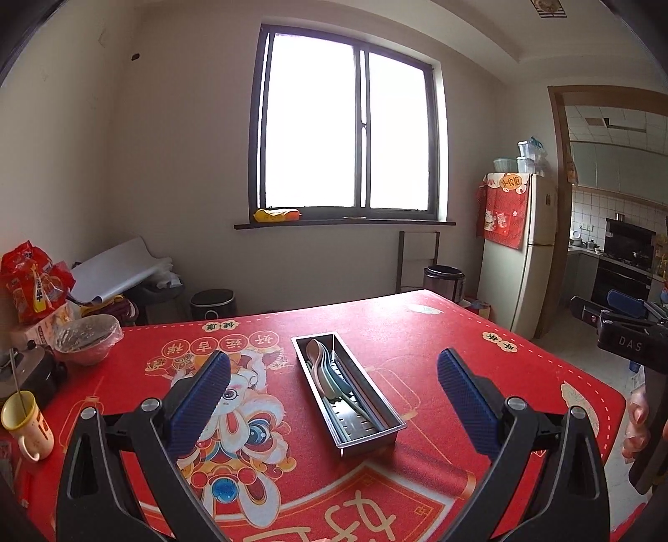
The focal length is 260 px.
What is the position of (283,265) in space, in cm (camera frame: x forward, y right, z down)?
(142.7, -27.2, -6.9)

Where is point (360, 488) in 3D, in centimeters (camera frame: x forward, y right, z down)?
(23.0, 3.5, 25.2)

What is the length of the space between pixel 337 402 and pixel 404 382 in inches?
5.19

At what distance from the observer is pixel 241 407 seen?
362mm

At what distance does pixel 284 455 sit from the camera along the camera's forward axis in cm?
27.8

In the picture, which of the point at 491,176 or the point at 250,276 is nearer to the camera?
the point at 250,276

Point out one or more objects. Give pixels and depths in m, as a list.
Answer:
- red worktop [459,334]: 0.591 m

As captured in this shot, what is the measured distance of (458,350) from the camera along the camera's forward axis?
0.518 meters

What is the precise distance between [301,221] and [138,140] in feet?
3.514

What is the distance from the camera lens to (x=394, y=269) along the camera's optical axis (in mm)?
1724

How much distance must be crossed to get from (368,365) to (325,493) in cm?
28.7

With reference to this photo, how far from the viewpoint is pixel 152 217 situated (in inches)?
43.08

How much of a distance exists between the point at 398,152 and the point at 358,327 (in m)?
1.519

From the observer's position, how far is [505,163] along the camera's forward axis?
1.498m

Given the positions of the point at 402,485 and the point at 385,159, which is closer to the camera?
the point at 402,485

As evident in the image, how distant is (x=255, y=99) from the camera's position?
3.804 feet

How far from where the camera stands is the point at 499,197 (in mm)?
1593

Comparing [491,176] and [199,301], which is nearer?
[199,301]
